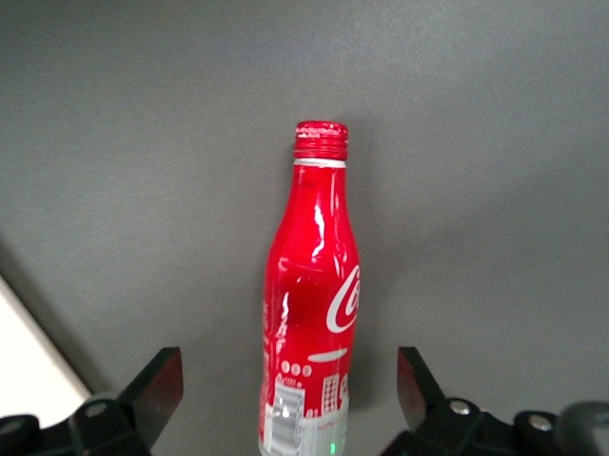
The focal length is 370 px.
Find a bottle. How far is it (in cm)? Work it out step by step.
Pixel: (311, 277)
Opposite edges: (265, 287), (359, 291)
Span in pixels = sqrt((359 - 265)**2 + (291 - 287)**2) = 94 px
Actual span ~ 4.8 cm
Depth = focal length * actual span / span in pixels = 370 * 4.8 / 94 = 18.9 cm
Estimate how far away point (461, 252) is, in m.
0.22
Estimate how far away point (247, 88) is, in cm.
20.8
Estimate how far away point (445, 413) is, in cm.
9.3
